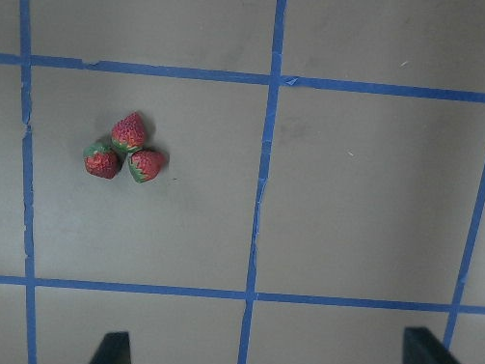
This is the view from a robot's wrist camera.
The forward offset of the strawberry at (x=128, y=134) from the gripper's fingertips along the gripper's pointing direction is 27.6 centimetres.
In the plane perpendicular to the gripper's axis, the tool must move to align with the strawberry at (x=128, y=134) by 11.2 centimetres left and 7.2 centimetres up.
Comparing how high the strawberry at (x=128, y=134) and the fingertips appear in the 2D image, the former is higher.
